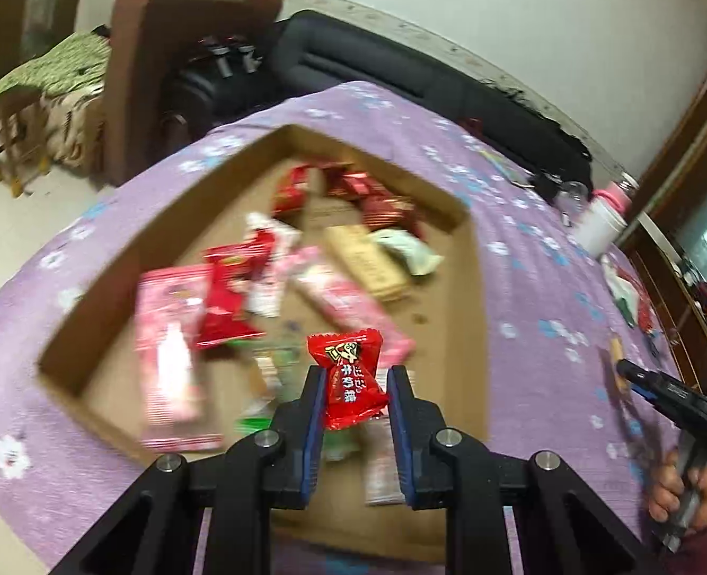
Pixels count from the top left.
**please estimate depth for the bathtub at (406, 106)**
The camera can't see the bathtub from here.

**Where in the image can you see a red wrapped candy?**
(351, 379)

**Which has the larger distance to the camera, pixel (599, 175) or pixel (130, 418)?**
Pixel (599, 175) sits farther back.

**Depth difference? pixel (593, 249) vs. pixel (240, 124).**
The gap is 0.19 m.

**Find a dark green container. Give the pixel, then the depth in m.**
I can't spot any dark green container.

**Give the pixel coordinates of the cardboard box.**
(474, 273)

